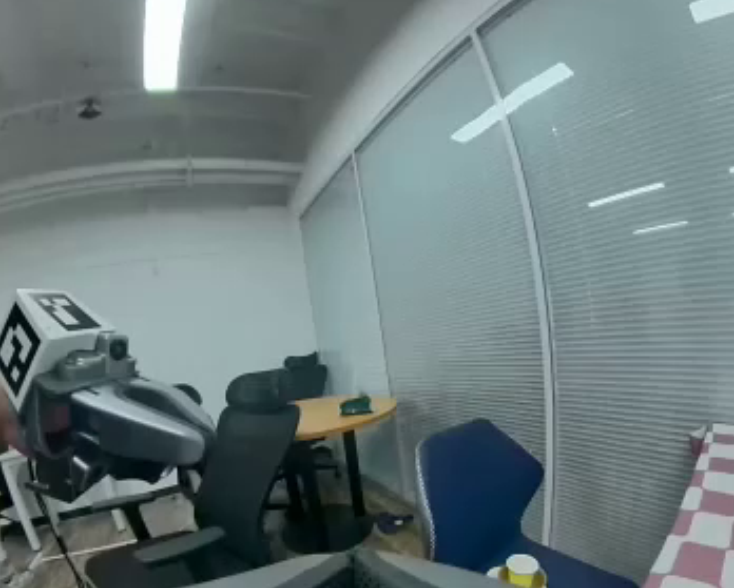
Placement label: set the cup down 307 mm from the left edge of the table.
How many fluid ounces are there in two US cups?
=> 16 US fluid ounces
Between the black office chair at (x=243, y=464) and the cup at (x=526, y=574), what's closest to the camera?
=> the cup
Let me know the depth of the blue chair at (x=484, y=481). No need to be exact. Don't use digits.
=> seventy-one centimetres
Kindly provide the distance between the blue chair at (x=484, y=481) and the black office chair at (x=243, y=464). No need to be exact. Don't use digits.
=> eighty-three centimetres
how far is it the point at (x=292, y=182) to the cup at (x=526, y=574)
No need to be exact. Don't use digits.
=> three hundred thirty-four centimetres
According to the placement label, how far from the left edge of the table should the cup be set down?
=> 307 mm
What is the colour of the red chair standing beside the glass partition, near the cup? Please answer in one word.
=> Blue
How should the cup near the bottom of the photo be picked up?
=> Grip it gently by its sides and keep it upright in case it contains liquid.
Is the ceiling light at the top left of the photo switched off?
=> No, it is lit.
